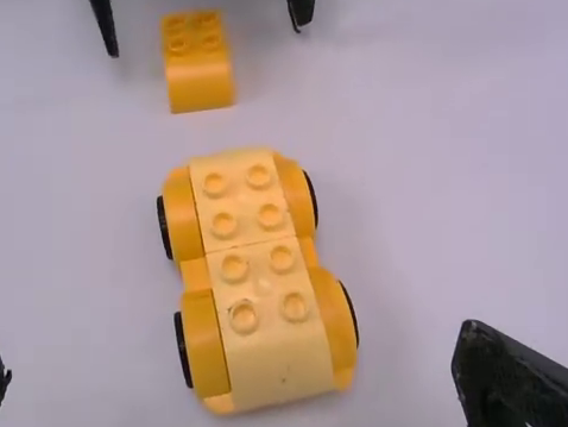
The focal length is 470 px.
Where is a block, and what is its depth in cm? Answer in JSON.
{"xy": [195, 45], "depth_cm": 22.9}
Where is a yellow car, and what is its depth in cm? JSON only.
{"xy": [266, 328], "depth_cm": 14.3}
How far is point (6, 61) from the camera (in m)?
0.26
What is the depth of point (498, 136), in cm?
22.3
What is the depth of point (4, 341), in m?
0.18
